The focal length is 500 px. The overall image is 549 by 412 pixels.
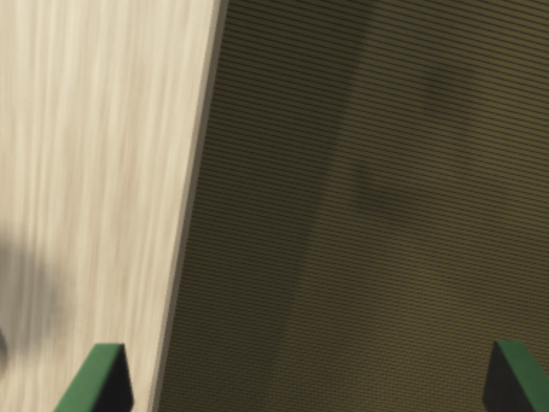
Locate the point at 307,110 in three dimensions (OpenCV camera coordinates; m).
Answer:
(0.063, -0.179, 0.926)

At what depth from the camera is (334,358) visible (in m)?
1.162

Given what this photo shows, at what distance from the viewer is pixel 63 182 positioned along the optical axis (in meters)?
0.205

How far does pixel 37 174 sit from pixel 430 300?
1012 mm

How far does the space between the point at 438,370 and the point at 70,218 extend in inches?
44.60

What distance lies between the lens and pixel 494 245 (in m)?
1.029

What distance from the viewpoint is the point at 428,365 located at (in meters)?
1.164

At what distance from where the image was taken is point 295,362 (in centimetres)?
117.0

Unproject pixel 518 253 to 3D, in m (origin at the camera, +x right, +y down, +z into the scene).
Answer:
(0.518, 0.101, 1.035)

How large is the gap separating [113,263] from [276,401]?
3.599ft

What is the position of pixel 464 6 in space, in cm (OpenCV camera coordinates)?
(33.0, -34.7, 84.1)

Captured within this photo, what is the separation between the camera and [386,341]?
3.736 feet

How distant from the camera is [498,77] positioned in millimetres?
888

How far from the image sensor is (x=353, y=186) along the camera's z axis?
38.81 inches

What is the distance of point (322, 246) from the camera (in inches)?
41.06
